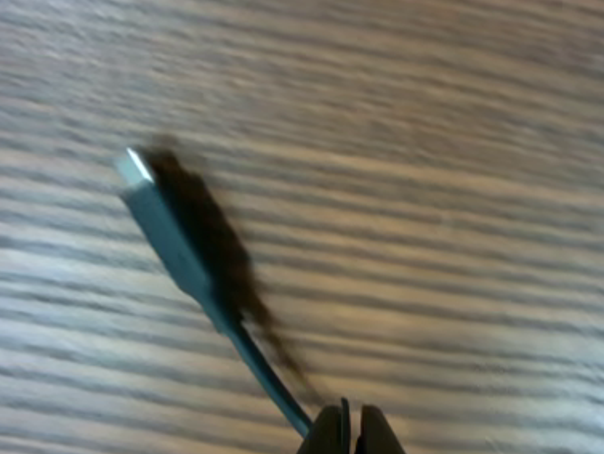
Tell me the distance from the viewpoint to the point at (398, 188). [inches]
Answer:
Around 4.0 in.
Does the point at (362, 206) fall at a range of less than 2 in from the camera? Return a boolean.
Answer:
False
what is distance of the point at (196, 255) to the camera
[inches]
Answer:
Around 4.2 in.
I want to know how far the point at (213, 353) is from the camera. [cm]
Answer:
Around 12.0 cm.
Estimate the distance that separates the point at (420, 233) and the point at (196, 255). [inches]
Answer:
Around 1.8 in.
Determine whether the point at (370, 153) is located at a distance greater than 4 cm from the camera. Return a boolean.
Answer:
True
